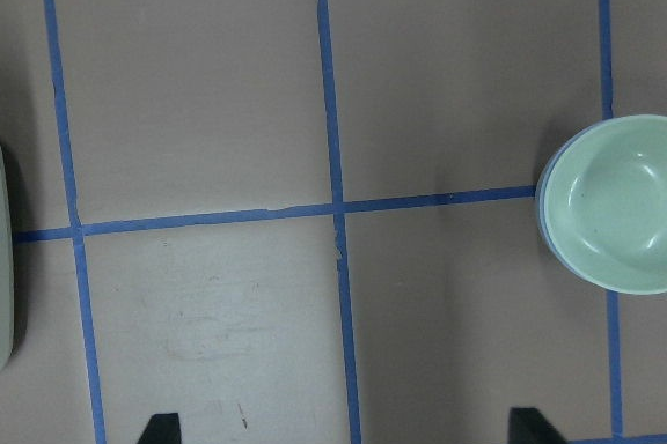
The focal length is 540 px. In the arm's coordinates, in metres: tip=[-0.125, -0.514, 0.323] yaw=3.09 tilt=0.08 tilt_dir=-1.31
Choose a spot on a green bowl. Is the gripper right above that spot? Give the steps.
Green bowl: pixel (601, 192)
Going straight down, the gripper lands at: (325, 278)
Gap right in the picture ≈ 0.241 m
Gap up in the picture ≈ 0.073 m
Picture right, in the arm's axes = (cos(yaw), sin(yaw)) = (cos(3.09), sin(3.09)) = (-0.999, 0.052)
Picture up, in the arm's axes = (-sin(yaw), cos(yaw)) = (-0.052, -0.999)
Move = gap right × picture right + gap up × picture up = 0.241 × (-0.999, 0.052) + 0.073 × (-0.052, -0.999) = (-0.245, -0.060) m
New position = tip + move = (-0.125, -0.514) + (-0.245, -0.060) = (-0.370, -0.574) m
Distance to move = √((-0.245)² + (-0.060)²) = 0.252 m
Lined up (within 0.02 m)? 0.252 ≥ 0.02, so no
